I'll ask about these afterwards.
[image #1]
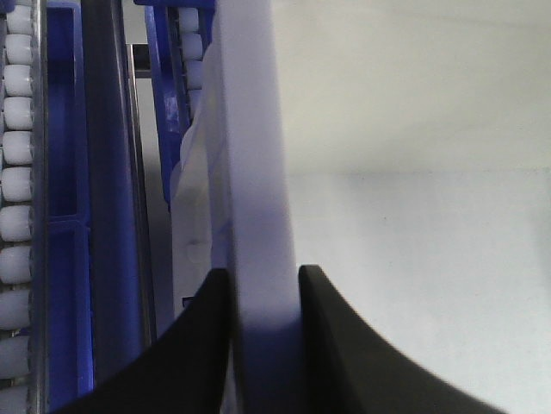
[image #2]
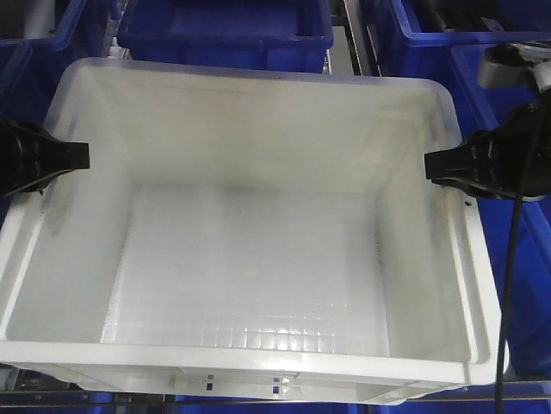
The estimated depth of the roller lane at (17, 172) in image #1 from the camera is 346 mm.
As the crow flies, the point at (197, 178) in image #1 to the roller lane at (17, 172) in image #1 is 210 mm.
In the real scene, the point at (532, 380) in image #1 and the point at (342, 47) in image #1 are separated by 308 mm, point to point.
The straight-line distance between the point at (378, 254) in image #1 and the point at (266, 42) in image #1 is 251 mm.
